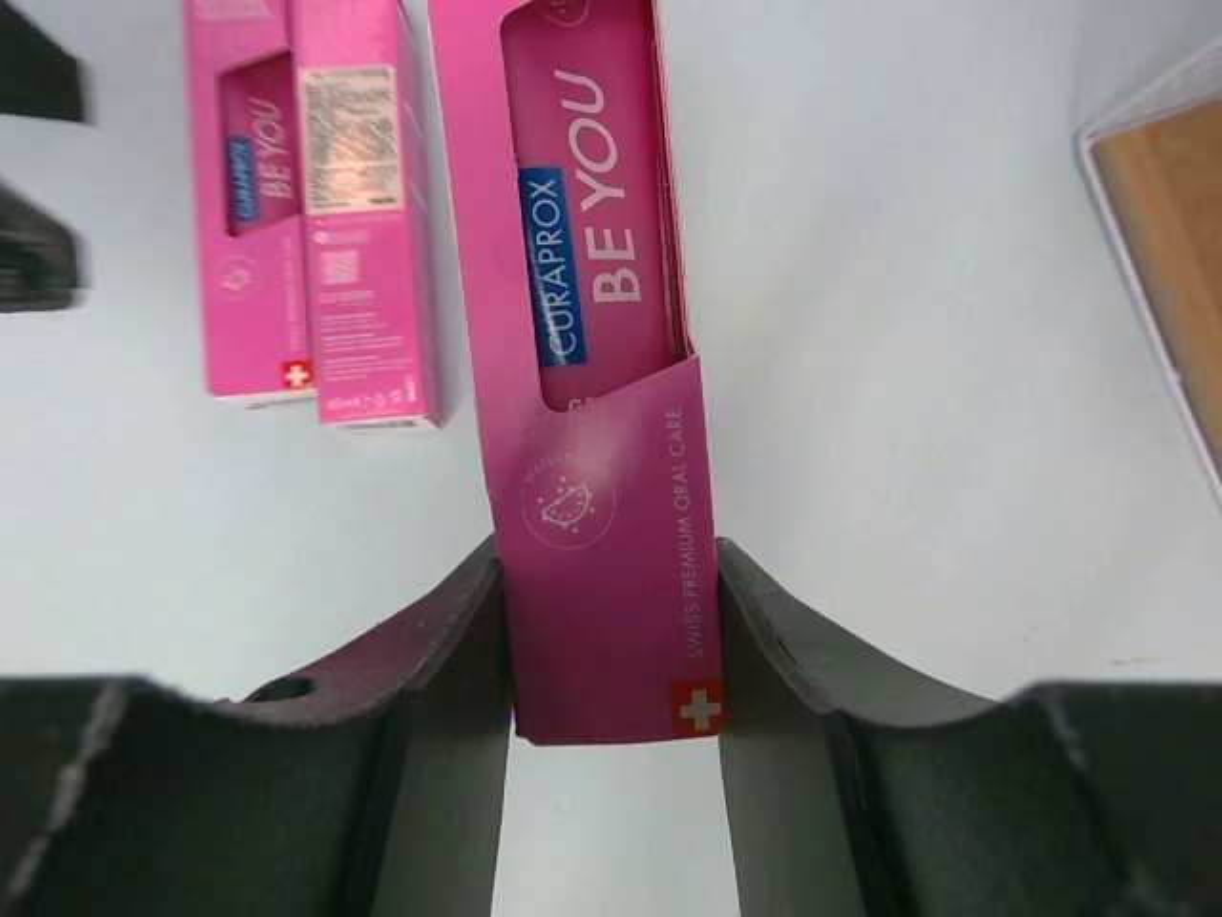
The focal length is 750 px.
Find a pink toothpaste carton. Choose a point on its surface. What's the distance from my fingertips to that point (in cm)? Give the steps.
Where the fingertips would meet: pixel (613, 548), depth ≈ 14.9 cm
Pink toothpaste carton: pixel (239, 58), depth ≈ 26.1 cm
Forward = object depth - fingertip depth = 26.1 - 14.9 = 11.2 cm
Right of the fingertips ≈ -13.3 cm
Down from the fingertips ≈ -16.0 cm
Total distance = sqrt(forward^2 + right^2 + down^2) = sqrt(11.2^2 + (-13.3)^2 + (-16.0)^2) = 23.6 cm
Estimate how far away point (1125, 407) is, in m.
0.310
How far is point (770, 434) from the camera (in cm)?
29.8
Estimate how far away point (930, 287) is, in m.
0.308
